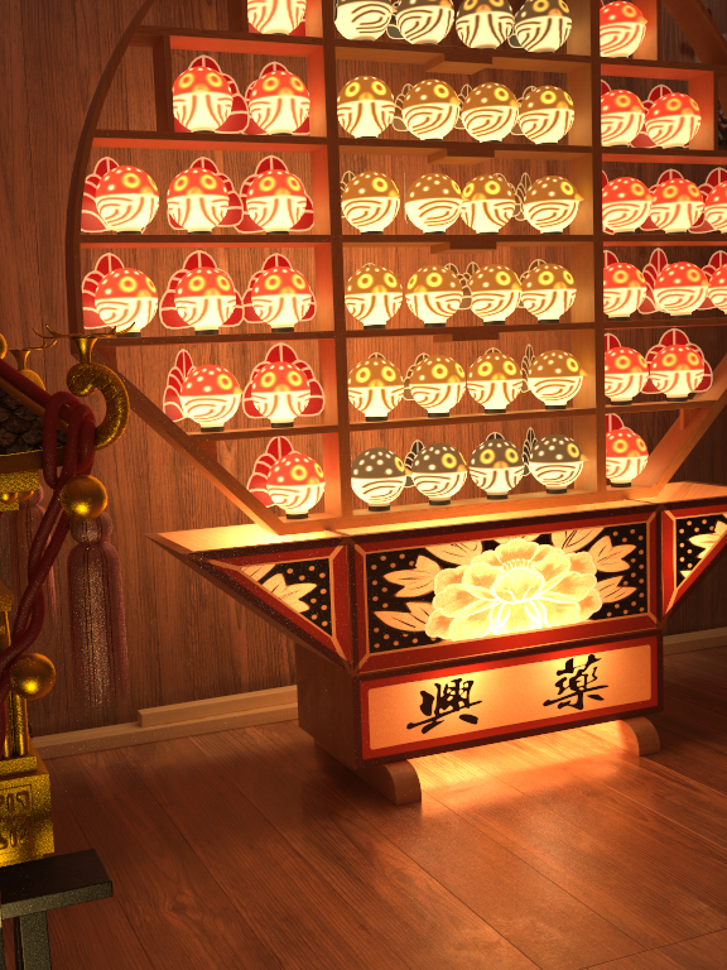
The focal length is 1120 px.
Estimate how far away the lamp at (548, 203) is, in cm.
284.9
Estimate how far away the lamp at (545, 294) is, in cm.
286.2
